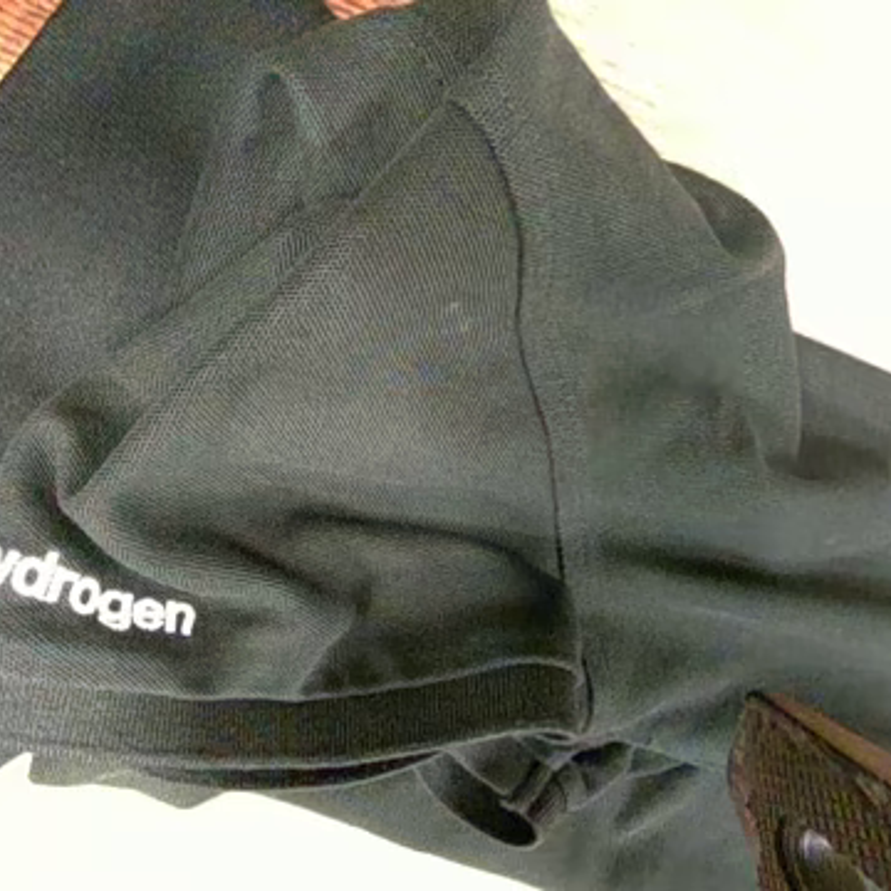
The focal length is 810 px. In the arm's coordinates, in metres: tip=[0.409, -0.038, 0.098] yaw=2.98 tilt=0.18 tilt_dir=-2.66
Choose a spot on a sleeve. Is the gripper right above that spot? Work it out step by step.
Sleeve: pixel (298, 496)
Where the gripper would land: (285, 451)
Gap right in the picture ~ 0.003 m
Gap up in the picture ~ -0.013 m
Picture right, in the arm's axes = (cos(yaw), sin(yaw)) = (cos(2.98), sin(2.98)) = (-0.987, 0.161)
Picture up, in the arm's axes = (-sin(yaw), cos(yaw)) = (-0.161, -0.987)
Move = gap right * picture right + gap up * picture up = 0.003 * (-0.987, 0.161) + (-0.013) * (-0.161, -0.987) = (-0.001, 0.013) m
Target = tip + move = (0.409, -0.038) + (-0.001, 0.013) = (0.408, -0.025) m
Length of the move = sqrt((-0.001)**2 + 0.013**2) = 0.013 m
Lined up (within 0.02 m)? 0.013 < 0.02, so yes
